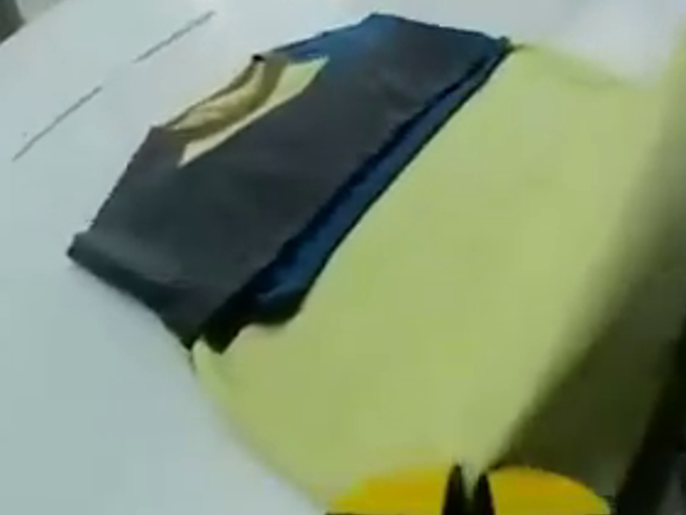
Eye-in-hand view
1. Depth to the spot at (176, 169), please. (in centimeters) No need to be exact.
36 centimeters.
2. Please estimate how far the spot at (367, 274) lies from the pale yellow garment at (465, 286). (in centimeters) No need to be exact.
5 centimeters.
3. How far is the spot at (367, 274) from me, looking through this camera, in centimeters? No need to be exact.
27 centimeters.
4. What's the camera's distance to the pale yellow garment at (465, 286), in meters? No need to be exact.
0.25 meters.
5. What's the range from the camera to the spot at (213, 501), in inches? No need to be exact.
8 inches.
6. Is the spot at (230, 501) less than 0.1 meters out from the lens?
Nope.
